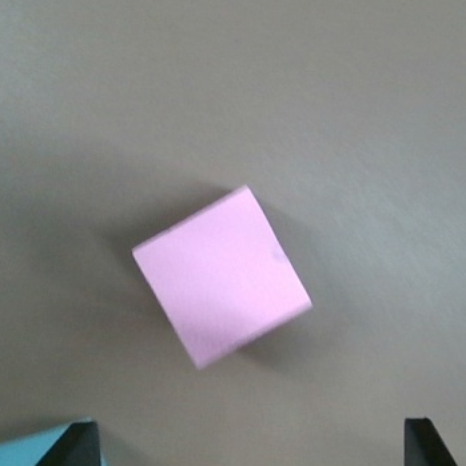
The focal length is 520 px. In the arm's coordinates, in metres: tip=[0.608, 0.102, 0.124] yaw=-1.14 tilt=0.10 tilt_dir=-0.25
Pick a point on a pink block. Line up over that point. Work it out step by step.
Pink block: at (220, 274)
Where the gripper would land: (252, 334)
Offset right in the image ~ -0.013 m
Offset up in the image ~ 0.041 m
Image right, in the arm's axes = (cos(yaw), sin(yaw)) = (cos(-1.14), sin(-1.14)) = (0.418, -0.909)
Image up, in the arm's axes = (-sin(yaw), cos(yaw)) = (0.909, 0.418)
Move = offset right * image right + offset up * image up = -0.013 * (0.418, -0.909) + 0.041 * (0.909, 0.418) = (0.032, 0.029) m
Goal = tip + move = (0.608, 0.102) + (0.032, 0.029) = (0.640, 0.131) m
Distance to move = sqrt(0.032**2 + 0.029**2) = 0.043 m
Already lined up (within 0.02 m)? 0.043 >= 0.02, so no
